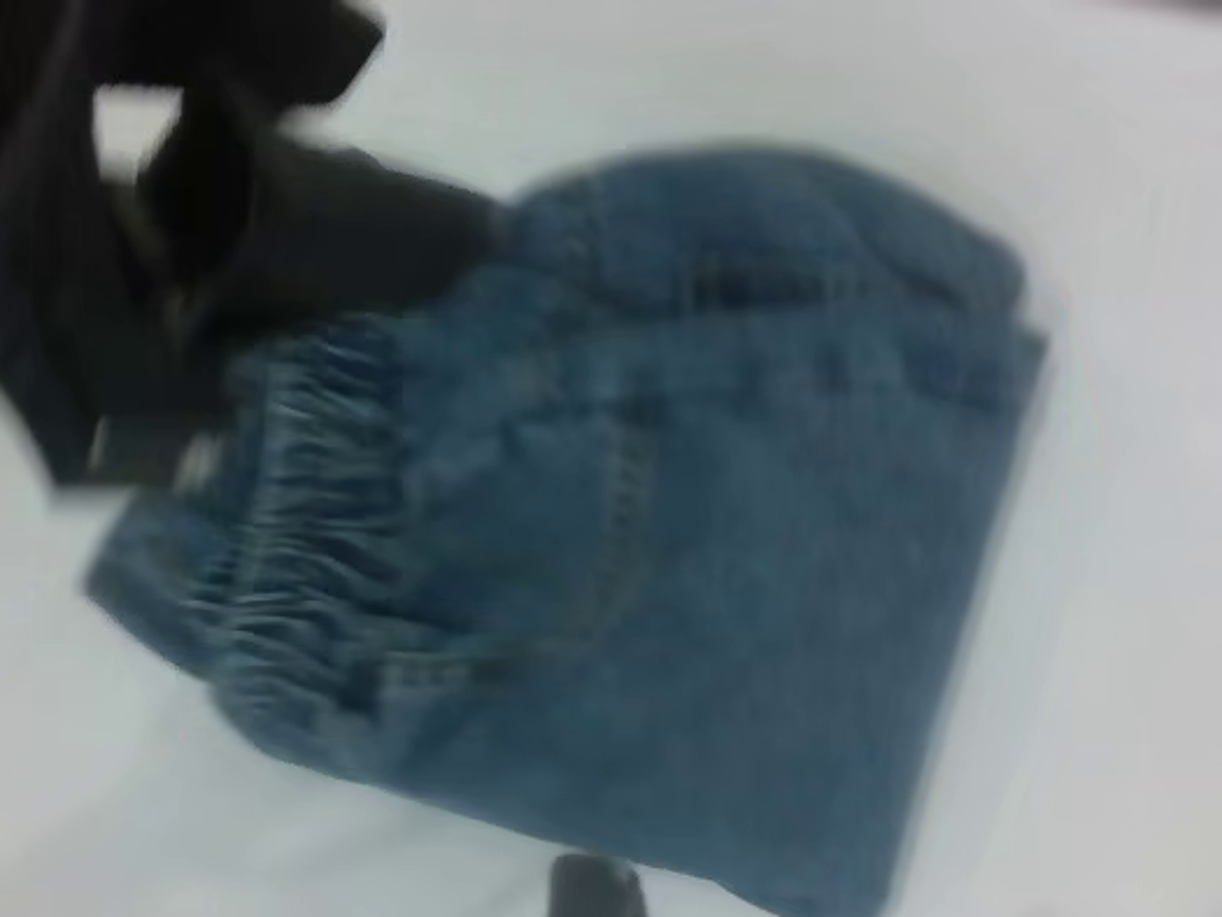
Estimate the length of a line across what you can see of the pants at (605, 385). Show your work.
Real size ~ 21.8 cm
Endpoints: (463, 812), (684, 150)
Size in pixels = sqrt((684 - 463)**2 + (812 - 150)**2) = 698 px
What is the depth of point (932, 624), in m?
0.381
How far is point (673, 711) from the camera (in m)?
0.394
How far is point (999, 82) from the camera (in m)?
0.441
